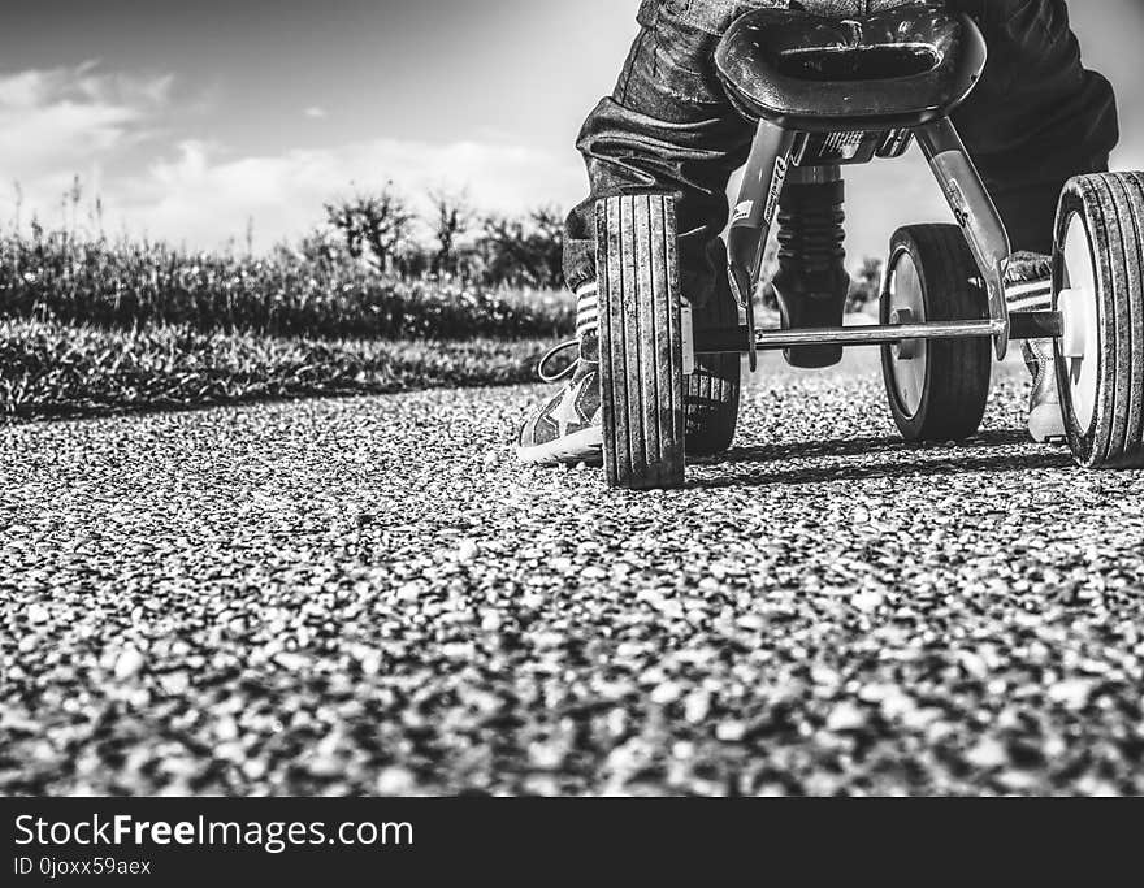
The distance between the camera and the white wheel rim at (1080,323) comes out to 1077 mm.
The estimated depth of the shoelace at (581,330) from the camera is 1210 mm.
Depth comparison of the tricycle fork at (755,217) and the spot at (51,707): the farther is the tricycle fork at (755,217).
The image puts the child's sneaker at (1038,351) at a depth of 1195 mm.
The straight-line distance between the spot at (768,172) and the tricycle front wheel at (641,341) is 174 mm.
